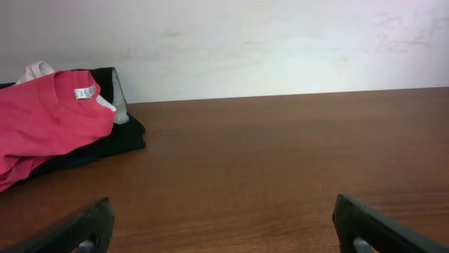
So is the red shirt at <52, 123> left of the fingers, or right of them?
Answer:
left
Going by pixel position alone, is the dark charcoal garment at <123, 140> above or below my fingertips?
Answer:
above
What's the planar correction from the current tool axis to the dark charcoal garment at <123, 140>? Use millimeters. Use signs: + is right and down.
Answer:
(-189, 137)
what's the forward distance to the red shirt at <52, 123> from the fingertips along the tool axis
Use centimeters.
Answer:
24.2
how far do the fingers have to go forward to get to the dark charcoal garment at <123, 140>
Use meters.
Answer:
0.297
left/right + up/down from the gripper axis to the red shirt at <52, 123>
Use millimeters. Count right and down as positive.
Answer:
(-266, 75)
